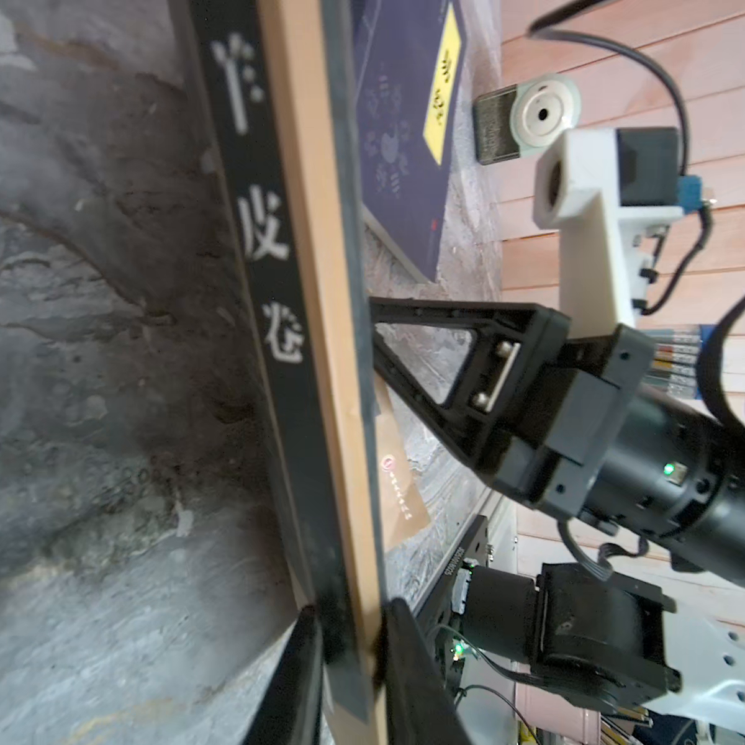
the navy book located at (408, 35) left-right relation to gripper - right
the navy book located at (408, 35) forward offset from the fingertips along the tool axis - 22.1 cm
